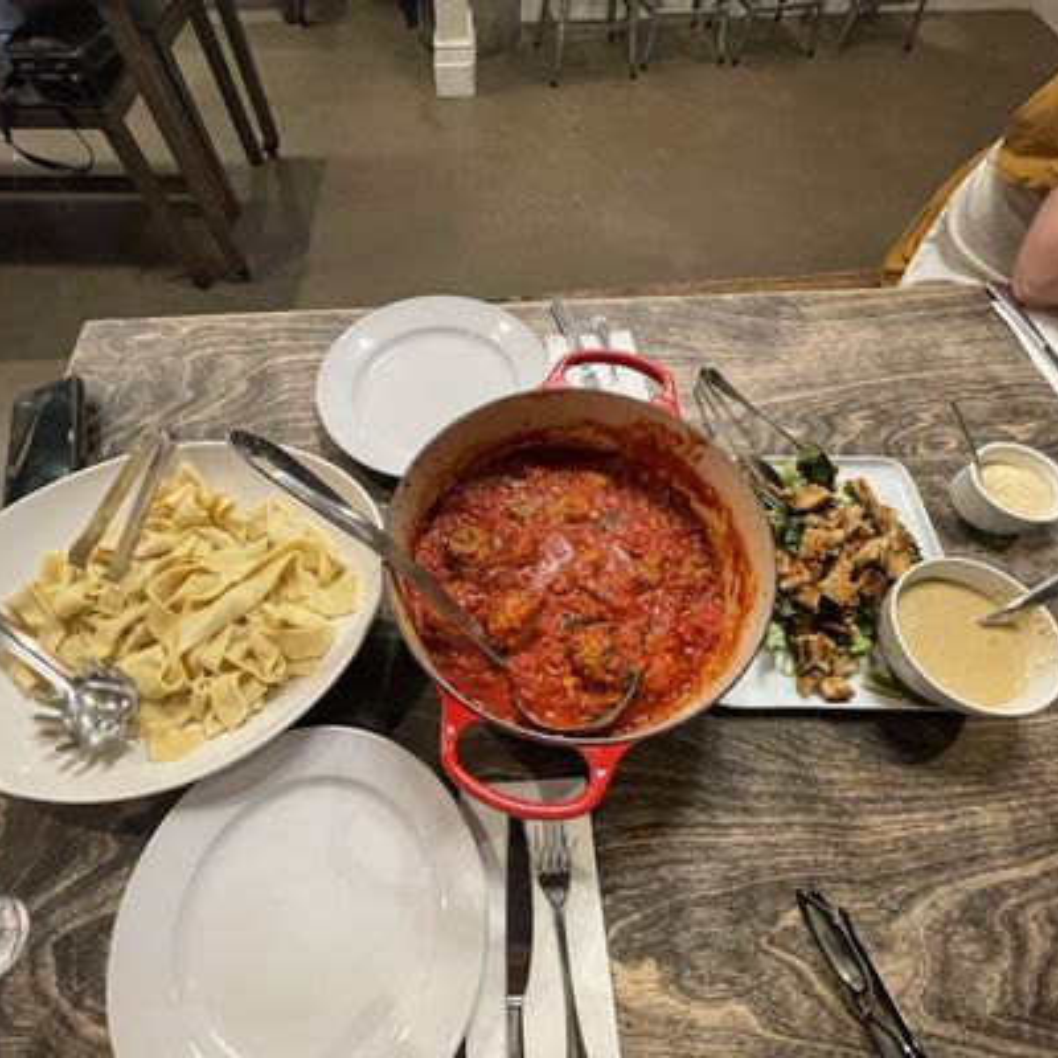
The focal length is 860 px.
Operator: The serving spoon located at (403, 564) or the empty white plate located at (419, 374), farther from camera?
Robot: the empty white plate
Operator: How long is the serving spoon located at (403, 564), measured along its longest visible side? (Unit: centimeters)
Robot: 34.2 centimetres
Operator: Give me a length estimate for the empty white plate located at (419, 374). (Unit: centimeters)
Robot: 22.8 centimetres
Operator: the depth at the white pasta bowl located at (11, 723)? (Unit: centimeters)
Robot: 61.9 centimetres
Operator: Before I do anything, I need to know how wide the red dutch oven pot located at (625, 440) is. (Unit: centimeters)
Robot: 29.9 centimetres
